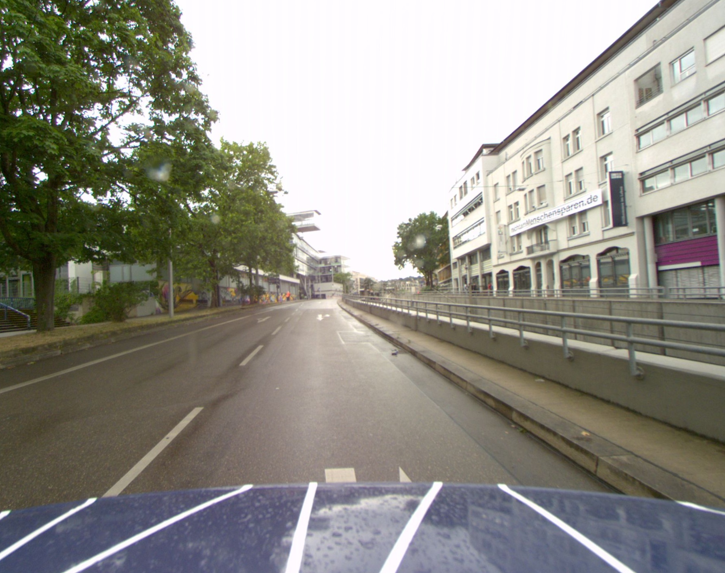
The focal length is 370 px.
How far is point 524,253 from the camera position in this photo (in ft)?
139

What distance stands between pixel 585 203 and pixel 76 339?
36045mm

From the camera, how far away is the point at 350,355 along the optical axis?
9581 mm

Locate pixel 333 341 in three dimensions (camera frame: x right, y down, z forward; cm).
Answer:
(-109, 185, 1229)

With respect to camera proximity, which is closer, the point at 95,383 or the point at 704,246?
the point at 95,383

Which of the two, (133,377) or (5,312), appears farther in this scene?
(5,312)

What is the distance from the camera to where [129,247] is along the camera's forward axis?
16814 millimetres

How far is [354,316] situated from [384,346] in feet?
37.9

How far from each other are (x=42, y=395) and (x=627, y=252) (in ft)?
113

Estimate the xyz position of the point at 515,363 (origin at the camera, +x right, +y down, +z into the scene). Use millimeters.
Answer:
(2405, 1267, 6353)

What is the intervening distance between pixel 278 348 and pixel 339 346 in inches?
74.0

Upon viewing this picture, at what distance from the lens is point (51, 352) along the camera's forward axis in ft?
32.1

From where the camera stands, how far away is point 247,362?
881 cm

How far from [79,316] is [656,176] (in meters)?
40.0

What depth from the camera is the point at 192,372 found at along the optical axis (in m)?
7.77

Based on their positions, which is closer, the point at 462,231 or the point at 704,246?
the point at 704,246

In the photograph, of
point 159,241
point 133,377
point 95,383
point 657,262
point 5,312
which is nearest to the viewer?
point 95,383

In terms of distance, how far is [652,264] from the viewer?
1109 inches

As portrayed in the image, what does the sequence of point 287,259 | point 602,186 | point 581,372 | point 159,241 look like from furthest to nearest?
point 287,259 → point 602,186 → point 159,241 → point 581,372

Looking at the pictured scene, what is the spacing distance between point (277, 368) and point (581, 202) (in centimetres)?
3314

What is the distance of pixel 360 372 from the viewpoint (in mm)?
7655

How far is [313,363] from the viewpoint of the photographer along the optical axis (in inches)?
333

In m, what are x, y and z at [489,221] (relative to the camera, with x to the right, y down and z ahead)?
(15.25, -8.03, 49.18)
